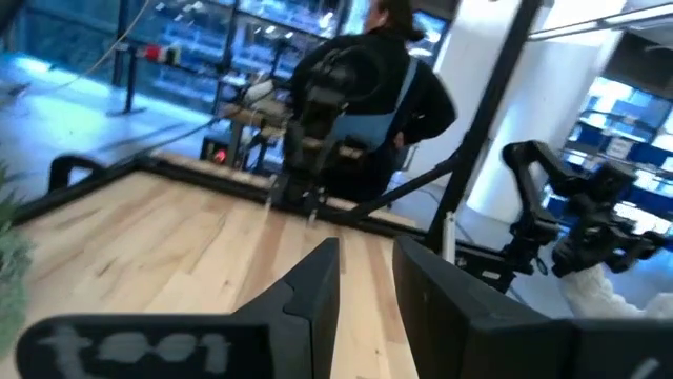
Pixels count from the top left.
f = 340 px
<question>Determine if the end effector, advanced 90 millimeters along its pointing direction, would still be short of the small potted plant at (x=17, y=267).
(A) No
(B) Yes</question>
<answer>(B) Yes</answer>
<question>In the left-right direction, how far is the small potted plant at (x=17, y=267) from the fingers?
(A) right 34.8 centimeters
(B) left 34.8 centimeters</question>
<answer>(B) left 34.8 centimeters</answer>
